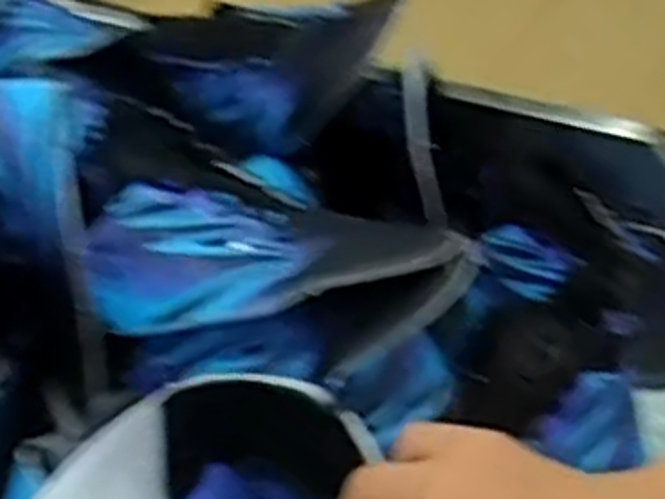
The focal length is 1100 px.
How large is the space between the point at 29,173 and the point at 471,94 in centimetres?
32.4

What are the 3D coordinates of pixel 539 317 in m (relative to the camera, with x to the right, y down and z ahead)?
(0.116, 0.037, 0.609)

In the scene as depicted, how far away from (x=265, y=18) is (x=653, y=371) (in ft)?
1.123

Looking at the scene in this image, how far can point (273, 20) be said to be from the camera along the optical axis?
740mm

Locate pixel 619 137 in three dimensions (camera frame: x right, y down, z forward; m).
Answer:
(0.201, -0.078, 0.749)

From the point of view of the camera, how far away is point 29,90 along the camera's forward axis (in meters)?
0.619

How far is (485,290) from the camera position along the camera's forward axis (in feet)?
2.255

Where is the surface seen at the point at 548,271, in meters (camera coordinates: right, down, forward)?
(0.136, 0.013, 0.681)

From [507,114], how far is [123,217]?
31.8 cm

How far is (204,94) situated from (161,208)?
0.603 feet

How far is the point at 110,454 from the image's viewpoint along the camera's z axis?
499 millimetres

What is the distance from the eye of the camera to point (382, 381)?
59.3cm

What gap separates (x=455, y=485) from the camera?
1.489ft

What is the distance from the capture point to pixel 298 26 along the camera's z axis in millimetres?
733

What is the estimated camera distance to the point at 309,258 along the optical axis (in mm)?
561

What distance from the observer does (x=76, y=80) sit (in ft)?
2.574
